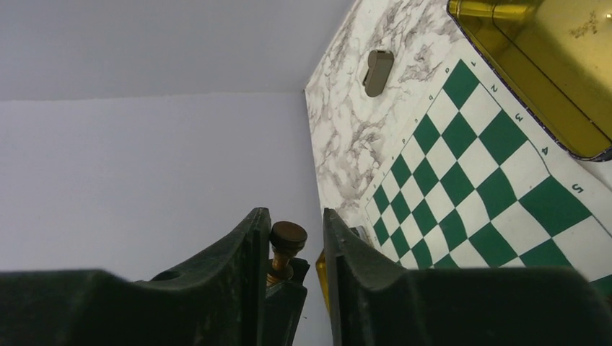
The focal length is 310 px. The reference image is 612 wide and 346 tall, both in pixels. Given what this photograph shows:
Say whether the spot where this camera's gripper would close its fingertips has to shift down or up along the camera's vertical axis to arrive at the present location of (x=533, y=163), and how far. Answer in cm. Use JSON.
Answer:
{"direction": "up", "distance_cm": 2.9}

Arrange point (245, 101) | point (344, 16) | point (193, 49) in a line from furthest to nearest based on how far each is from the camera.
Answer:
point (245, 101) → point (193, 49) → point (344, 16)

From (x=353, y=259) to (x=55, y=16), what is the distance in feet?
2.097

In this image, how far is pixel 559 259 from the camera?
0.797 feet

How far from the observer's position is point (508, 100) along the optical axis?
0.272 meters

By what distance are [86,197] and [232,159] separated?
33.3 centimetres

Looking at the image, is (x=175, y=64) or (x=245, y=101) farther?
(x=245, y=101)

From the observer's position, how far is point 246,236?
0.104 m

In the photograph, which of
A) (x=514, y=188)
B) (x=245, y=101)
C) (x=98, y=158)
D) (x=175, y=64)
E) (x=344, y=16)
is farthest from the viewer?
(x=245, y=101)

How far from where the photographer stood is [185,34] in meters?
0.567

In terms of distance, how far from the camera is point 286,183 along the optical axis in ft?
2.718

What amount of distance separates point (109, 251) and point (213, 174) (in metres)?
0.284

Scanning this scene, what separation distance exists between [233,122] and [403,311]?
2.711ft

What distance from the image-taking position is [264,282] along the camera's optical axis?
0.116 meters

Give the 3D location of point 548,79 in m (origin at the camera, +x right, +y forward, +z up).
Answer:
(0.185, 0.237, 0.073)

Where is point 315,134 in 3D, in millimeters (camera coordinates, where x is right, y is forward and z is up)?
(18, 778, 100)

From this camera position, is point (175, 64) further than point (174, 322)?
Yes

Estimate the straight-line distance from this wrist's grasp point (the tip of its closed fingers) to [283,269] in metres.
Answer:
0.028

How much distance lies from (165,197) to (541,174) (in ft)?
2.374

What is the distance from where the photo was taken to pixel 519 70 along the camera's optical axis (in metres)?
0.235

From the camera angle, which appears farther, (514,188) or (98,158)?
(98,158)

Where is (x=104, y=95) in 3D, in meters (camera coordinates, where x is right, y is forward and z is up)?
(-0.485, 0.740, 0.190)

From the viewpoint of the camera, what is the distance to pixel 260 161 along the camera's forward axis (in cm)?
82.1

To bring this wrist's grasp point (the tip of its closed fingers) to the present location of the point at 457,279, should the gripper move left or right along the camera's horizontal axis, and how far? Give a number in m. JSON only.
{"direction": "right", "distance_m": 0.021}

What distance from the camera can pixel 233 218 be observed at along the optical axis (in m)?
0.777

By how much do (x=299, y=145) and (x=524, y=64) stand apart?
25.34 inches

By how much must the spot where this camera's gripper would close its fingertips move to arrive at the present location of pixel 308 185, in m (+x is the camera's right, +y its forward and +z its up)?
(0.008, 0.694, -0.010)
